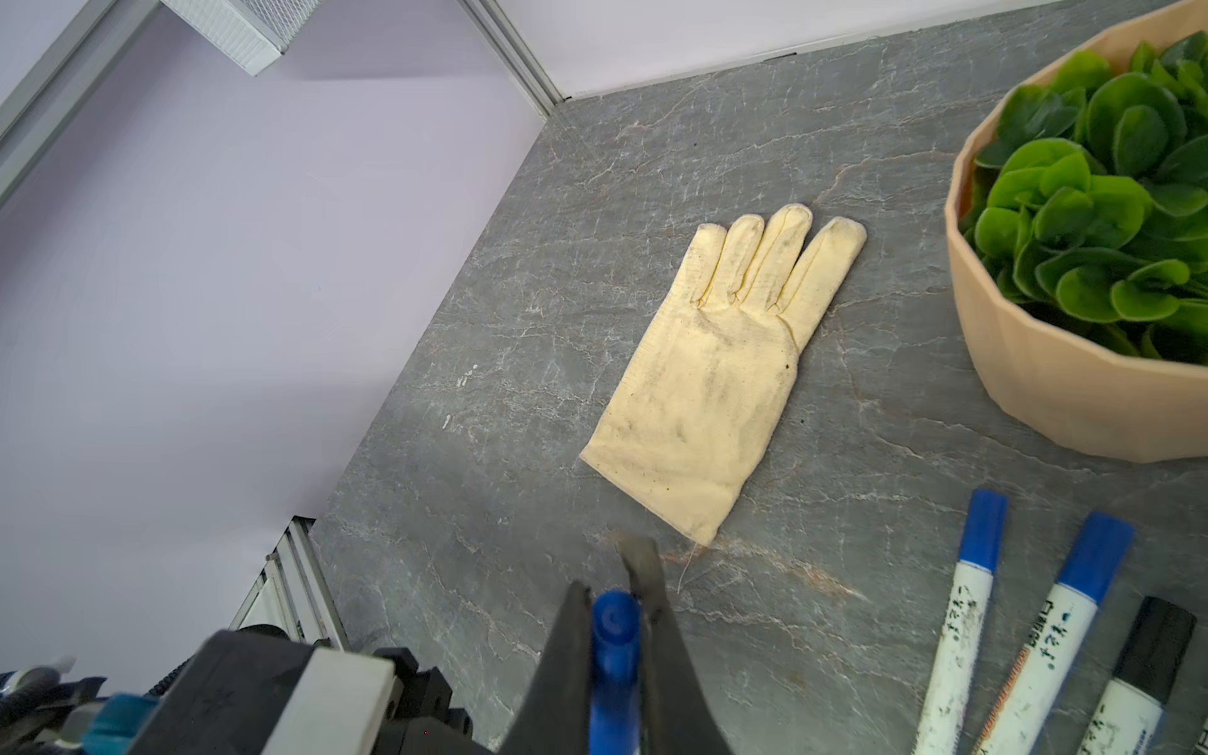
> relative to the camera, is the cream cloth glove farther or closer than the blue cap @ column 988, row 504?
farther
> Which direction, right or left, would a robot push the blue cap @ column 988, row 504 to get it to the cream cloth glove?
left
